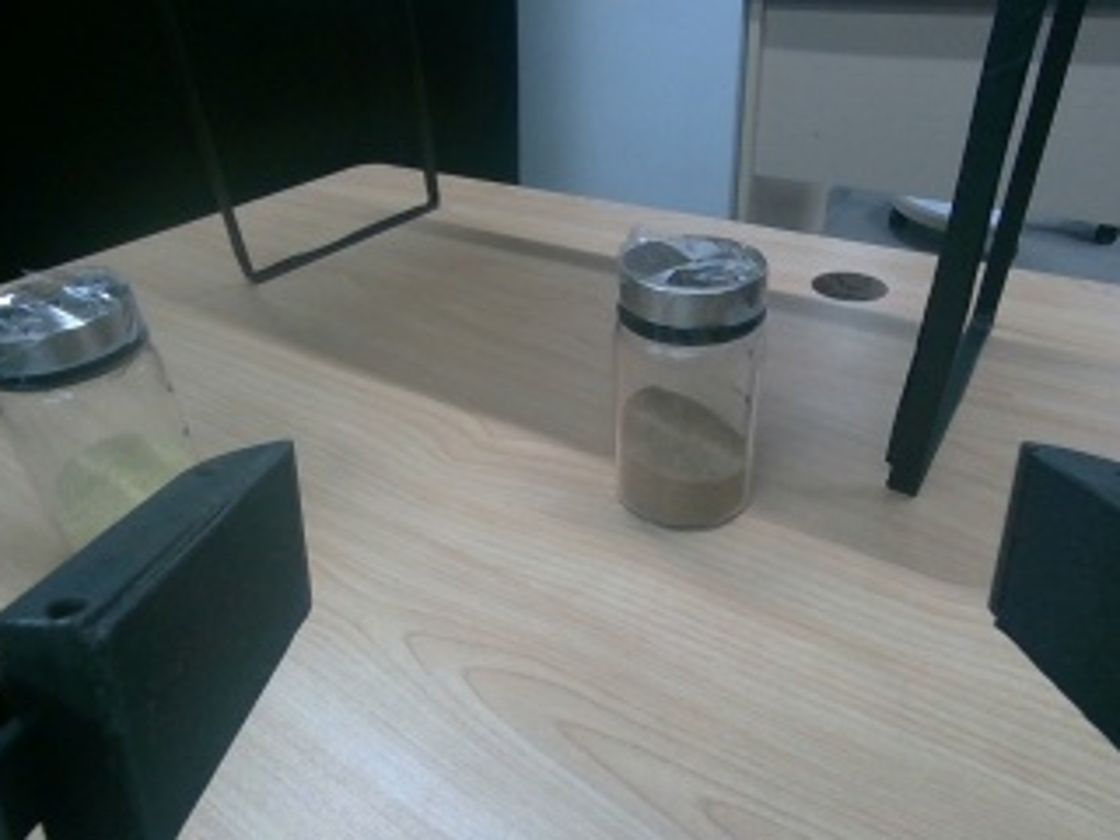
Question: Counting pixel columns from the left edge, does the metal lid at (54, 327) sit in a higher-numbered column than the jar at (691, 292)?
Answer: no

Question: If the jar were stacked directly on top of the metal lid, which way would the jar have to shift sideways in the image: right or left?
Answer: left

